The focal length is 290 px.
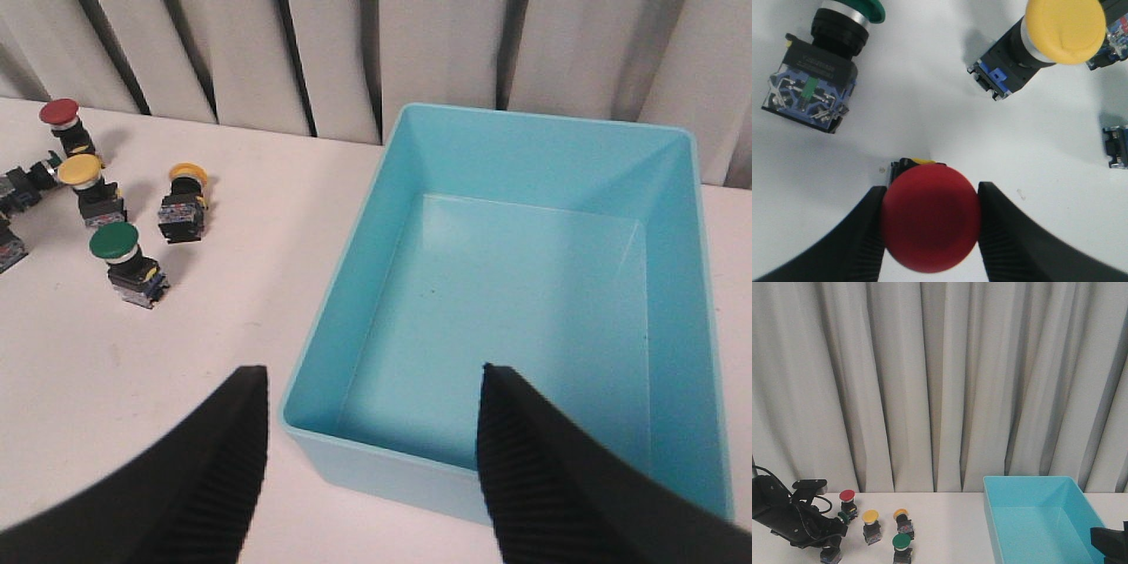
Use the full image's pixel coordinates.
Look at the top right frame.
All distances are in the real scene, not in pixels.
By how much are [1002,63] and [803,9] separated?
134 mm

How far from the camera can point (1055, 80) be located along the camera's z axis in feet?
0.74

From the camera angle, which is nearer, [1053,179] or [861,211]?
[861,211]

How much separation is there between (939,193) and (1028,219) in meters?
0.03

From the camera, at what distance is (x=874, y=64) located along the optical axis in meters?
0.20

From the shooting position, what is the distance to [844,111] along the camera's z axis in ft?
0.57

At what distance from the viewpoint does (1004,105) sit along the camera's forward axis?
21.4cm

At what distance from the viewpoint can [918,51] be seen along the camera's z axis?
0.674 ft

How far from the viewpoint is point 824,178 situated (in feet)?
0.61

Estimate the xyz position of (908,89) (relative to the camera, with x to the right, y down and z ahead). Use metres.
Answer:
(-0.022, -0.027, 0.201)

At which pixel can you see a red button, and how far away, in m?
(930, 225), 0.096 m

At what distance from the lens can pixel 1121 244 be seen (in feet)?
0.73

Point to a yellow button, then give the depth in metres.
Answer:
(1064,29), 0.127 metres

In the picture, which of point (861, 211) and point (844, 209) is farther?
point (844, 209)

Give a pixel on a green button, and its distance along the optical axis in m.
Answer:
(822,71), 0.159 m

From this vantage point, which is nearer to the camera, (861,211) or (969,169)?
(861,211)

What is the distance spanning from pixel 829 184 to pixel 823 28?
0.10 m

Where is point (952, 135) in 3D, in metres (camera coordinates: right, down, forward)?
(0.009, 0.006, 0.204)

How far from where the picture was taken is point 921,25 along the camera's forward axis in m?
0.21

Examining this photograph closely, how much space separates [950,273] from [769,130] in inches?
5.92
